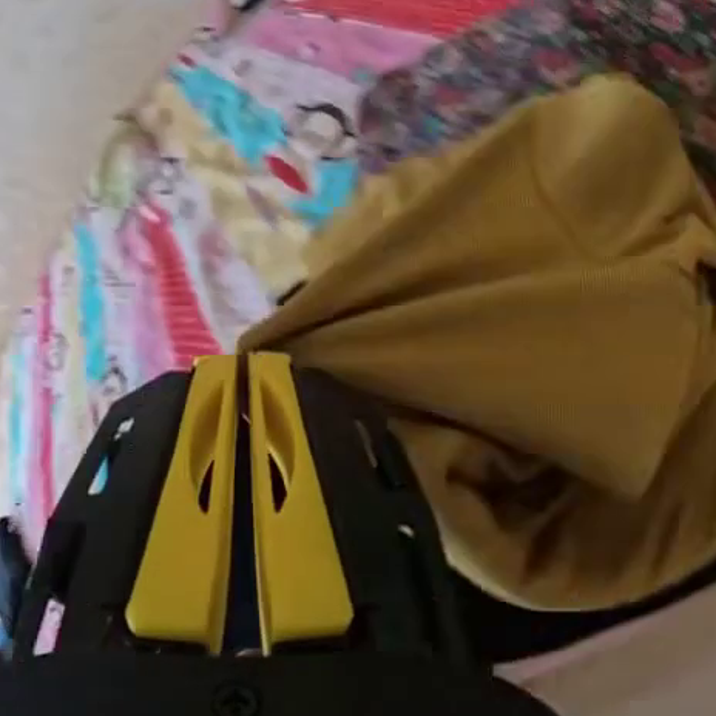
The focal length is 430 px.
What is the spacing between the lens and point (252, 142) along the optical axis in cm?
65.6

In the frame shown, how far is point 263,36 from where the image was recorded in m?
0.745

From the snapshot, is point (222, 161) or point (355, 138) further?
point (222, 161)

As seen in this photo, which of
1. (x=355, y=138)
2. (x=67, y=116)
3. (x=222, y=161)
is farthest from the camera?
(x=67, y=116)

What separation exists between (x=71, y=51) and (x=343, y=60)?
0.964 m

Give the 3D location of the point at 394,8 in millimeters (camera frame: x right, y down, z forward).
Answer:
(85, -496, 520)

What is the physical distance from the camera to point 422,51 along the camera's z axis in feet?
1.534

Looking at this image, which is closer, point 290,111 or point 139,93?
point 290,111

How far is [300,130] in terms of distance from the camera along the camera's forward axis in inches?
22.99

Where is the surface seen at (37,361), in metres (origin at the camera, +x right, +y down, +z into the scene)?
(-0.991, 0.005, 1.103)

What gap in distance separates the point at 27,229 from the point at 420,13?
1445 millimetres

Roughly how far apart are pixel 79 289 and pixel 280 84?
795 mm

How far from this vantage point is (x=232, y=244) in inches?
24.20

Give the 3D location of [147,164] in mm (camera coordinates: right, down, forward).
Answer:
(-493, -489, 921)

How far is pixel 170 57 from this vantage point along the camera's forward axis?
3.411 ft

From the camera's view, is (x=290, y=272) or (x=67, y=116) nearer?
(x=290, y=272)

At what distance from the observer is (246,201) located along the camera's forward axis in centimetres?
62.4

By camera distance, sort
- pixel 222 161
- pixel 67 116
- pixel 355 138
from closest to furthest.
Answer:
1. pixel 355 138
2. pixel 222 161
3. pixel 67 116

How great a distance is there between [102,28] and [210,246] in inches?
36.59

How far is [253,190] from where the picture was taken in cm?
61.7

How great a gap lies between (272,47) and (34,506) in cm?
118.8

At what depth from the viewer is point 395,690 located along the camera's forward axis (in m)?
0.047

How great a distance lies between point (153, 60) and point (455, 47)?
3.488 ft
